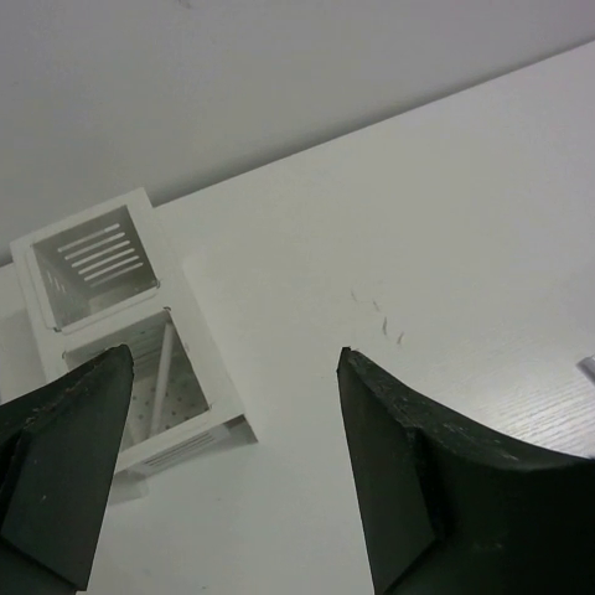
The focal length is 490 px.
- L/R offset to the white slatted box at pixel (104, 284) from the tips in cm? No need to be exact. Don't use digits.
- thirteen centimetres left
- what's the forward distance to the white slatted box at pixel (104, 284) from the fingertips along the gripper's axis
[cm] No need to be exact. Don't use digits.
- twenty-one centimetres
